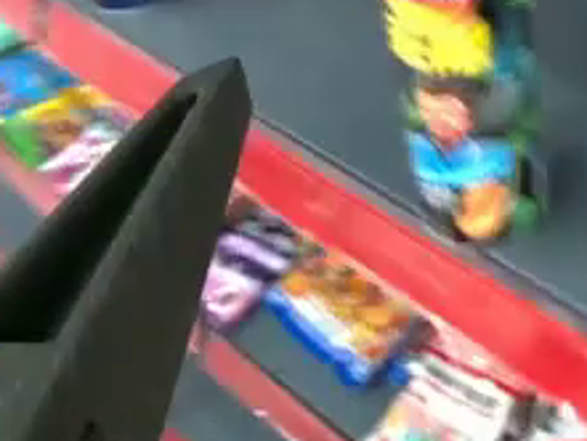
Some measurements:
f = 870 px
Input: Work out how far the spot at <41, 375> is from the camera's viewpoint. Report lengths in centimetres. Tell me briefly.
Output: The camera sees the spot at <41, 375> at a depth of 8.4cm.
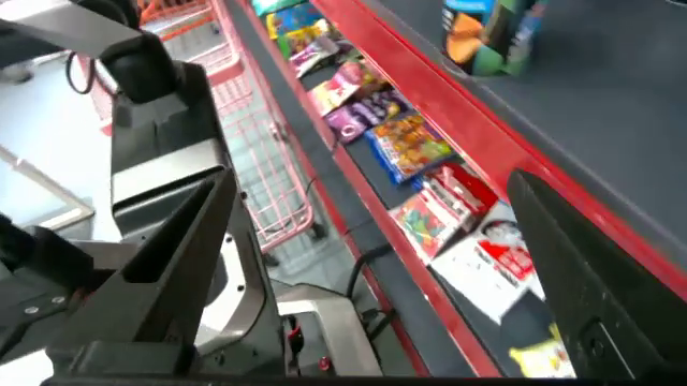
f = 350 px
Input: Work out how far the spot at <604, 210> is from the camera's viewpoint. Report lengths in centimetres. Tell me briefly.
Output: The camera sees the spot at <604, 210> at a depth of 18.3cm.
